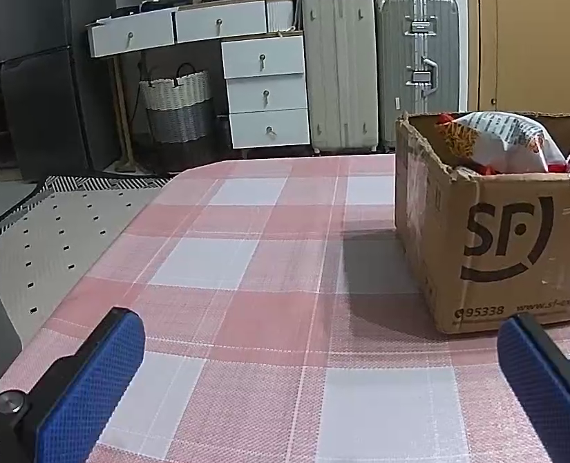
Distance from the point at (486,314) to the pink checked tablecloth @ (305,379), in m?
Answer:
0.122 metres
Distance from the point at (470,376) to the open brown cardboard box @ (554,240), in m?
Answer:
0.097 metres
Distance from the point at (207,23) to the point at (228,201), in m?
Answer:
1.601 metres
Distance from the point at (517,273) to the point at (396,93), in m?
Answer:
1.905 metres
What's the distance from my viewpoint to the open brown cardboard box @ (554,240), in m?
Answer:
0.218 metres
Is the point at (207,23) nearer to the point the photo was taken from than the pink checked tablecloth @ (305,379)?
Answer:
No
